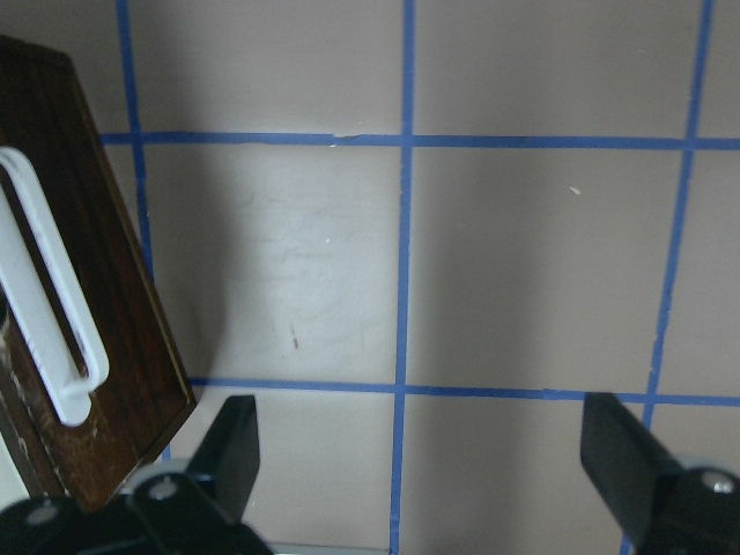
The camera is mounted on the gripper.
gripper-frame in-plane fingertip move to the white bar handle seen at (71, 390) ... Left: 21.7 cm, down: 7.5 cm.
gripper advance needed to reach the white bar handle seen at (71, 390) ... 17.7 cm.
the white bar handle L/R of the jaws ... Left.
